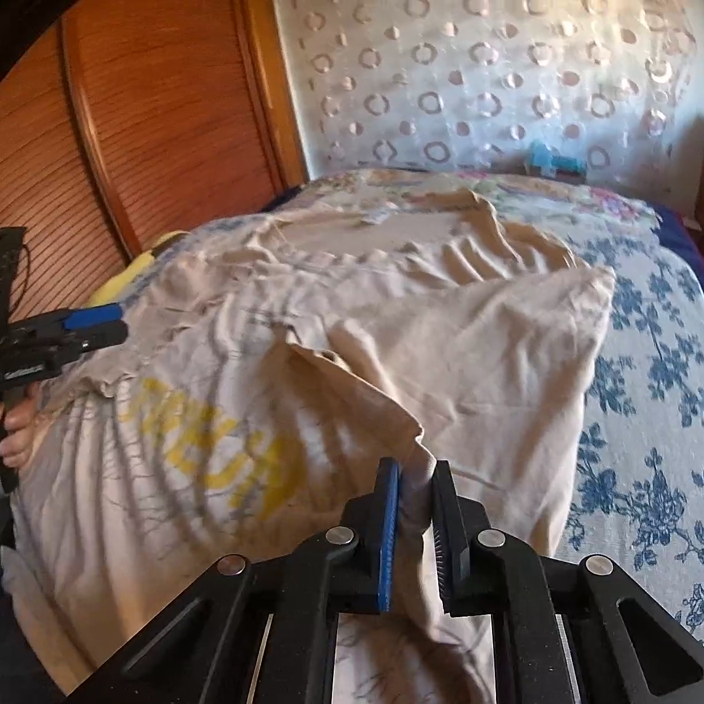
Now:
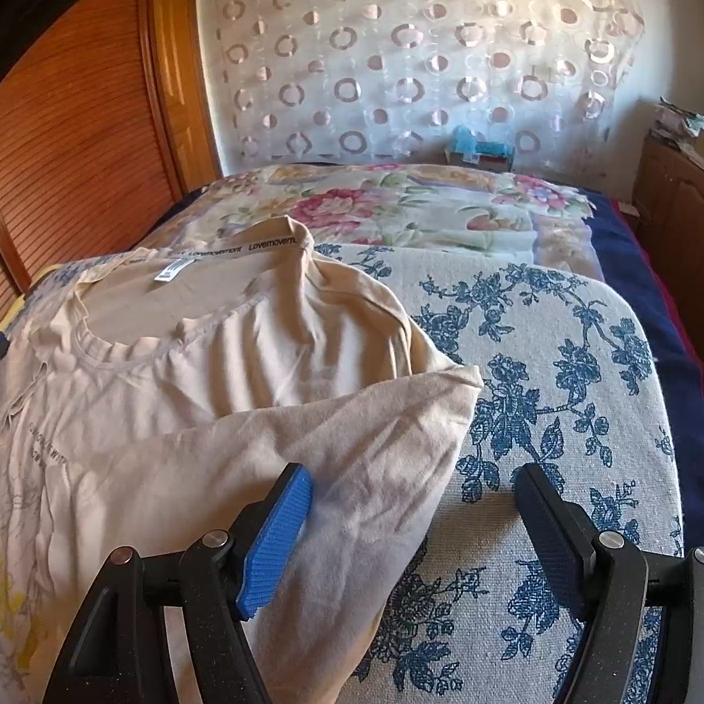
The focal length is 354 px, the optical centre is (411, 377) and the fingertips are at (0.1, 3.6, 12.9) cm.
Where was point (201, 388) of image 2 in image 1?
[443, 274]
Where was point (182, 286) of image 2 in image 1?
[389, 227]
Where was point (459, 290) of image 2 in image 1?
[587, 244]
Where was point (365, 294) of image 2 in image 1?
[543, 236]
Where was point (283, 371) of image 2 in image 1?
[500, 268]
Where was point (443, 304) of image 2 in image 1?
[580, 250]
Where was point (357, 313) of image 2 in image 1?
[537, 246]
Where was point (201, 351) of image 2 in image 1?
[434, 258]
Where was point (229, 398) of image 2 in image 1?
[469, 277]
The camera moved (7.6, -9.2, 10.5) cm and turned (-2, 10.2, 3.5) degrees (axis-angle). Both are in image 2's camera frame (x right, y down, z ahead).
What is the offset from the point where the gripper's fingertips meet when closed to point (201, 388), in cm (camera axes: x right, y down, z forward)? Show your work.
In image 1: (443, 274)
Lens distortion: too large to triangulate
Depth: about 14.9 cm
Right of the camera: about -10.1 cm
Down from the camera: about 0.5 cm
From the fingertips = (right, down, depth) - fingertips = (-10.1, 0.5, 14.9) - (0.1, 3.6, 12.9) = (-10.2, -3.1, 2.0) cm
Would the fingertips close on that exact spot? no
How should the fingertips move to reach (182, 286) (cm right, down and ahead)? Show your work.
In image 1: (389, 227)
Lens distortion: too large to triangulate
Depth: about 20.5 cm
Right of the camera: about -16.1 cm
Down from the camera: about -6.5 cm
From the fingertips = (right, down, depth) - fingertips = (-16.1, -6.5, 20.5) - (0.1, 3.6, 12.9) = (-16.2, -10.1, 7.6) cm
Would the fingertips close on that exact spot? no
